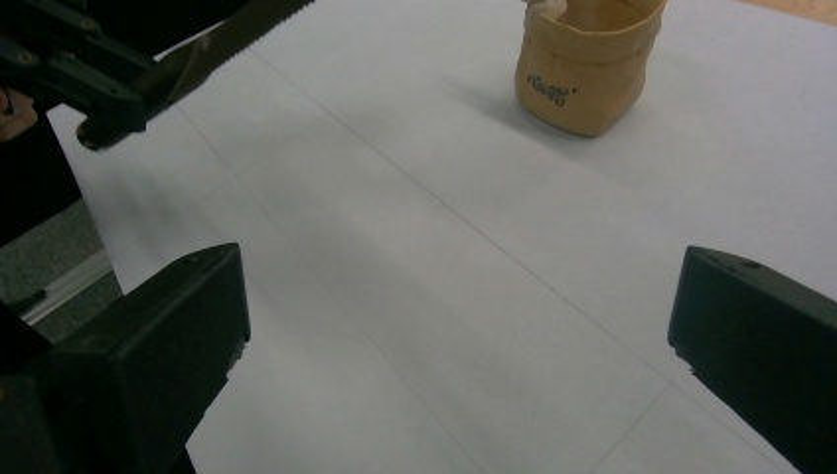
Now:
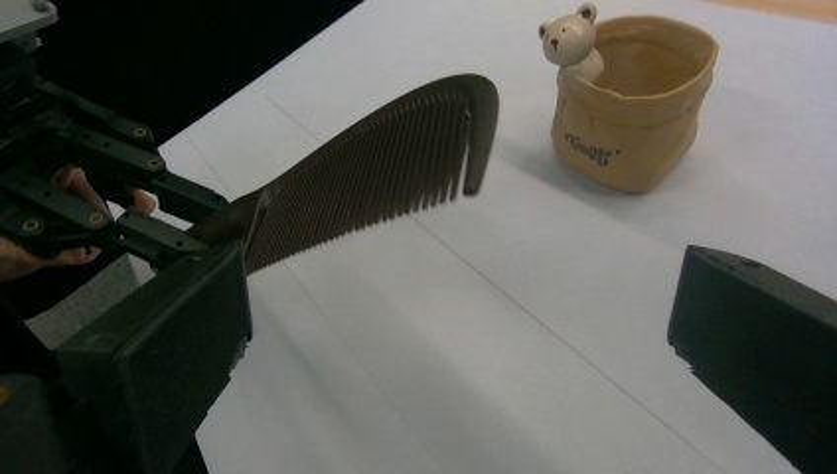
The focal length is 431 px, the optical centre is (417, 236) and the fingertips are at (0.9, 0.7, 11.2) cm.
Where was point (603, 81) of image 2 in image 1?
[565, 21]
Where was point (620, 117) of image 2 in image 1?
[578, 53]
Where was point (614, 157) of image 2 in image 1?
[571, 95]
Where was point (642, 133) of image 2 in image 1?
[597, 71]
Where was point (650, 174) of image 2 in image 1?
[602, 116]
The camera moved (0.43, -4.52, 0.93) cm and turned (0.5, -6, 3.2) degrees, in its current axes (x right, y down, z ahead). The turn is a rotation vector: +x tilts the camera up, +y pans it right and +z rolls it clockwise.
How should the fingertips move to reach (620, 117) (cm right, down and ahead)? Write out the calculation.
In image 1: (578, 53)
Lens distortion: small
With the camera's turn undone = (578, 53) rotated by (-0.5, 6, -3.2) degrees = (620, 39)
Parallax in y = 39 - 117 = -78 px
Pixels from centre = 39 - 236 = -197 px
Depth = (focal length × move down - pixels from centre × move ahead) / parallax = (431 × (-4.52) - (-197) × 0.93) / (-78) = (-1948.12 - (-183.21)) / (-78) = -1764.91 / (-78) = 22.6 cm
Right of the camera = (x - centre x) × depth / focal length = (620 - 417) × 22.6 / 431 = 10.6 cm
Down from the camera = (y - centre y) × depth / focal length = (117 - 236) × 22.6 / 431 = -6.2 cm
From the fingertips = (right, down, depth) - fingertips = (10.6, -6.2, 22.6) - (0.9, 0.7, 11.2) = (9.7, -6.9, 11.4) cm
Is that point where the fingertips would close? no
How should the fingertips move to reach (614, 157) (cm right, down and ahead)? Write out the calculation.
In image 1: (571, 95)
Lens distortion: small
With the camera's turn undone = (571, 95) rotated by (-0.5, 6, -3.2) degrees = (615, 83)
Parallax in y = 83 - 157 = -74 px
Pixels from centre = 83 - 236 = -153 px
Depth = (focal length × move down - pixels from centre × move ahead) / parallax = (431 × (-4.52) - (-153) × 0.93) / (-74) = (-1948.12 - (-142.29)) / (-74) = -1805.83 / (-74) = 24.4 cm
Right of the camera = (x - centre x) × depth / focal length = (614 - 417) × 24.4 / 431 = 11.2 cm
Down from the camera = (y - centre y) × depth / focal length = (157 - 236) × 24.4 / 431 = -4.5 cm
From the fingertips = (right, down, depth) - fingertips = (11.2, -4.5, 24.4) - (0.9, 0.7, 11.2) = (10.3, -5.2, 13.2) cm
Is that point where the fingertips would close? no
